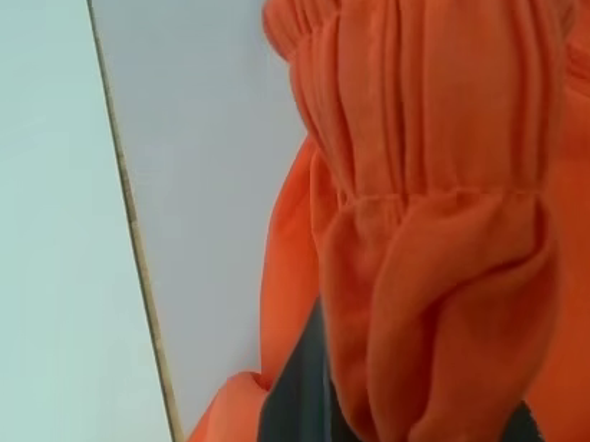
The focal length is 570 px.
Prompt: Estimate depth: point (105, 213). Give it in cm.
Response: 34.6 cm

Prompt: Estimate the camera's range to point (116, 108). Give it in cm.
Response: 36.7 cm

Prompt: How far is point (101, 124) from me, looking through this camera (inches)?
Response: 14.5 in

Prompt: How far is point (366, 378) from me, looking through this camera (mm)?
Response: 60 mm

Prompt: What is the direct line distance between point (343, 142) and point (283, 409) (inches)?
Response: 1.3 in

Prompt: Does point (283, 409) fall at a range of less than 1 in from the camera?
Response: no

